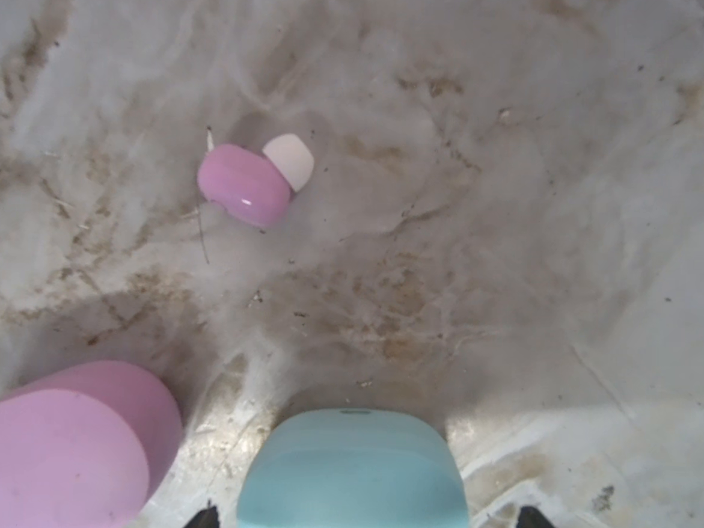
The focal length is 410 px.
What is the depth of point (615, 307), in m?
0.111
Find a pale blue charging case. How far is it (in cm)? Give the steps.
Pixel: (348, 506)
Edges: (239, 493), (467, 505)
Size in the image = sqrt((467 - 239)^2 + (505 - 493)^2) = 228 px
Physical size: about 5.7 cm
Distance from the camera = focal length * physical size / size in the image = 410 * 5.7 / 228 = 10.2 cm
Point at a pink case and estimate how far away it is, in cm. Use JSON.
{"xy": [50, 462], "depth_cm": 9.7}
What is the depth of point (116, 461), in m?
0.098
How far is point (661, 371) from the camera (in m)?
0.115
